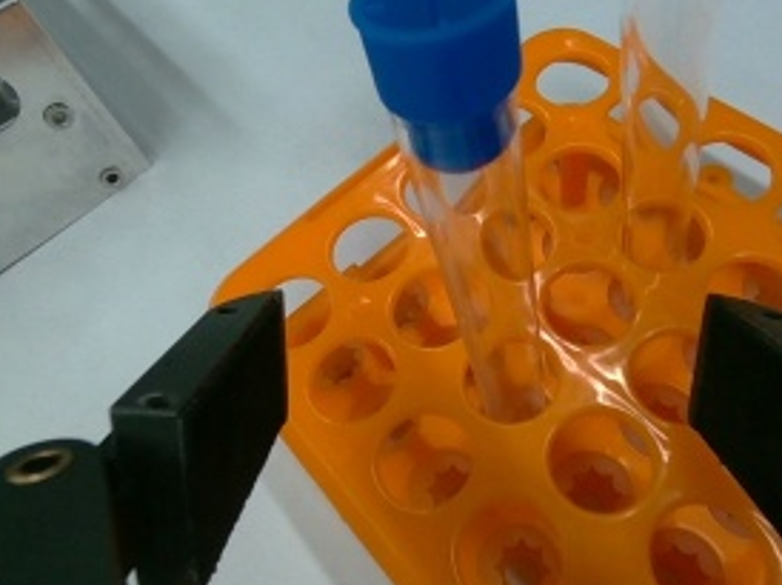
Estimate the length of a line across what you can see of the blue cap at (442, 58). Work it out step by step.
Actual size: about 1.5 cm
Endpoints: (368, 61), (516, 56)
Size in pixels = sqrt((516 - 368)^2 + (61 - 56)^2) = 148 px
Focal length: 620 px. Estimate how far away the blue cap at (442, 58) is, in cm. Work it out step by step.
Depth = focal length * actual size / size in pixels = 620 * 1.5 / 148 = 6.3 cm
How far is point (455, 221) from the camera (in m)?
0.08
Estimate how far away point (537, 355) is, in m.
0.12
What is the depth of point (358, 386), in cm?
12.9
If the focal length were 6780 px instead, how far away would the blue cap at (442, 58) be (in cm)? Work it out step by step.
Depth = focal length * actual size / size in pixels = 6780 * 1.5 / 148 = 68.7 cm
